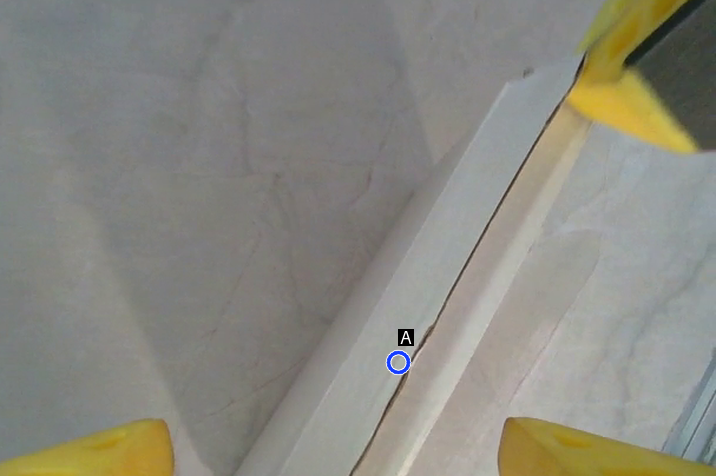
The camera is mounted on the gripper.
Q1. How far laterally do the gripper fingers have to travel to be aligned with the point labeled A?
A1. 1.8 centimetres right, roughly.

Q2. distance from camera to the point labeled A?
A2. Somewhere near 13.1 centimetres.

